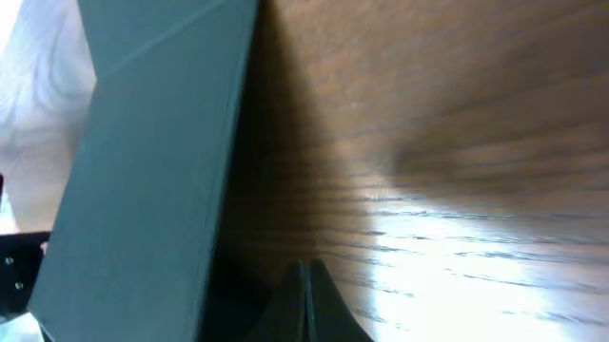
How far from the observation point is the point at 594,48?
73 millimetres

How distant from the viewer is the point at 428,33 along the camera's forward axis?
9.5cm

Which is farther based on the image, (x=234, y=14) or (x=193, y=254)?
(x=234, y=14)

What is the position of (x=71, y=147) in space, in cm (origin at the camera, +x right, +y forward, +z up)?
(-25.9, 34.5, 2.4)

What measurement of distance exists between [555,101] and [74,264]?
0.238 m

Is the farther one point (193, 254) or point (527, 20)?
point (193, 254)

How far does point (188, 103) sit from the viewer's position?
145mm

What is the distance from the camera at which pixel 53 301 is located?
18.7 cm

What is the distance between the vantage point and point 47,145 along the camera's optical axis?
40.8 centimetres

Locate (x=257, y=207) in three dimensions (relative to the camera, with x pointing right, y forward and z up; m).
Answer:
(-0.023, 0.164, -0.020)

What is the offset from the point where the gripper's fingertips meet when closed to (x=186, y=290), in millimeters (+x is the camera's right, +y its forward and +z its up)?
(-42, 17, -9)

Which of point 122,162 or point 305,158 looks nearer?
point 305,158

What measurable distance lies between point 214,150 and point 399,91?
0.240ft

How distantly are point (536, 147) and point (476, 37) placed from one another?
35 millimetres

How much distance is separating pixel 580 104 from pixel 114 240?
0.192 meters

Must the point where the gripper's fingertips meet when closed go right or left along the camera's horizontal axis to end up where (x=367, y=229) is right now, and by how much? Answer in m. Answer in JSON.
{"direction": "right", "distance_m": 0.027}

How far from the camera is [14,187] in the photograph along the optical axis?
0.654m

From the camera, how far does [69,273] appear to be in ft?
0.601

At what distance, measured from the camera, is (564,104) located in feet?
0.258

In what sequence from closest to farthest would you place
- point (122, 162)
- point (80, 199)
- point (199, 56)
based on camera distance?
1. point (199, 56)
2. point (122, 162)
3. point (80, 199)

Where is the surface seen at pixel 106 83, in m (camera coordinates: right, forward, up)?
(-0.152, 0.238, 0.067)

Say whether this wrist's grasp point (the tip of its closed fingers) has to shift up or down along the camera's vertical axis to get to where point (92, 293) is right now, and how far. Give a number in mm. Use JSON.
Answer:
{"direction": "down", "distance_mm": 29}

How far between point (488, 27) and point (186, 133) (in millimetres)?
119

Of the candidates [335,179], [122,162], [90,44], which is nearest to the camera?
[335,179]

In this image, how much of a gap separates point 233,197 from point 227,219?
0.017 metres

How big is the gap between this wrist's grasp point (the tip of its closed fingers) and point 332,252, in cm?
4.6

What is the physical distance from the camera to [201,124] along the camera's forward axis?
0.439 ft
